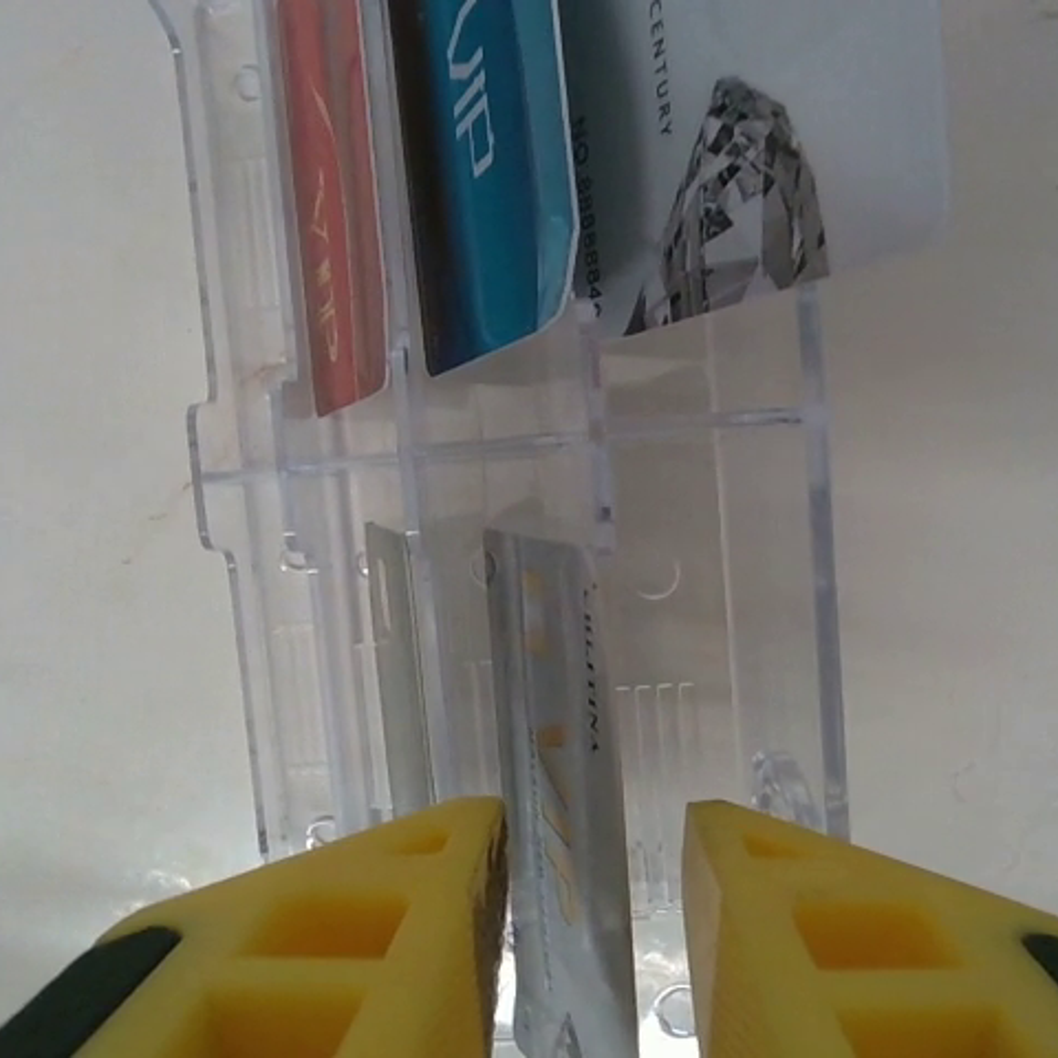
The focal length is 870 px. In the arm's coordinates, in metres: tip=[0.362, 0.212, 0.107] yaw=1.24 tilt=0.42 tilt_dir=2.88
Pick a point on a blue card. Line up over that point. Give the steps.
Blue card: at (490, 177)
Spot straight below the gripper: (598, 813)
Offset right in the picture ≈ -0.013 m
Offset up in the picture ≈ 0.075 m
Picture right, in the arm's axes = (cos(yaw), sin(yaw)) = (cos(1.24), sin(1.24)) = (0.325, 0.946)
Picture up, in the arm's axes = (-sin(yaw), cos(yaw)) = (-0.946, 0.325)
Move = offset right × picture right + offset up × picture up = -0.013 × (0.325, 0.946) + 0.075 × (-0.946, 0.325) = (-0.075, 0.012) m
New position = tip + move = (0.362, 0.212) + (-0.075, 0.012) = (0.287, 0.224) m
Distance to move = √((-0.075)² + 0.012²) = 0.076 m
Lined up before the move (within 0.02 m)? 0.076 ≥ 0.02, so no
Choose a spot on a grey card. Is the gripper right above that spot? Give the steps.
Grey card: at (545, 706)
Spot straight below the gripper: (598, 813)
Offset right in the picture ≈ -0.007 m
Offset up in the picture ≈ 0.011 m
Picture right, in the arm's axes = (cos(yaw), sin(yaw)) = (cos(1.24), sin(1.24)) = (0.325, 0.946)
Picture up, in the arm's axes = (-sin(yaw), cos(yaw)) = (-0.946, 0.325)
Move = offset right × picture right + offset up × picture up = -0.007 × (0.325, 0.946) + 0.011 × (-0.946, 0.325) = (-0.013, -0.003) m
New position = tip + move = (0.362, 0.212) + (-0.013, -0.003) = (0.349, 0.209) m
Distance to move = √((-0.013)² + (-0.003)²) = 0.013 m
Lined up (within 0.02 m)? 0.013 < 0.02, so yes
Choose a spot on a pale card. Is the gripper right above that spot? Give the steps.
Pale card: at (787, 133)
Spot straight below the gripper: (598, 813)
Offset right in the picture ≈ 0.017 m
Offset up in the picture ≈ 0.070 m
Picture right, in the arm's axes = (cos(yaw), sin(yaw)) = (cos(1.24), sin(1.24)) = (0.325, 0.946)
Picture up, in the arm's axes = (-sin(yaw), cos(yaw)) = (-0.946, 0.325)
Move = offset right × picture right + offset up × picture up = 0.017 × (0.325, 0.946) + 0.070 × (-0.946, 0.325) = (-0.061, 0.039) m
New position = tip + move = (0.362, 0.212) + (-0.061, 0.039) = (0.301, 0.251) m
Distance to move = √((-0.061)² + 0.039²) = 0.072 m
Lined up (within 0.02 m)? 0.072 ≥ 0.02, so no
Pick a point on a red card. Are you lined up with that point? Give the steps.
Red card: at (336, 221)
Spot straight below the gripper: (598, 813)
Offset right in the picture ≈ -0.042 m
Offset up in the picture ≈ 0.079 m
Picture right, in the arm's axes = (cos(yaw), sin(yaw)) = (cos(1.24), sin(1.24)) = (0.325, 0.946)
Picture up, in the arm's axes = (-sin(yaw), cos(yaw)) = (-0.946, 0.325)
Move = offset right × picture right + offset up × picture up = -0.042 × (0.325, 0.946) + 0.079 × (-0.946, 0.325) = (-0.088, -0.014) m
New position = tip + move = (0.362, 0.212) + (-0.088, -0.014) = (0.274, 0.198) m
Distance to move = √((-0.088)² + (-0.014)²) = 0.089 m
Lined up (within 0.02 m)? 0.089 ≥ 0.02, so no
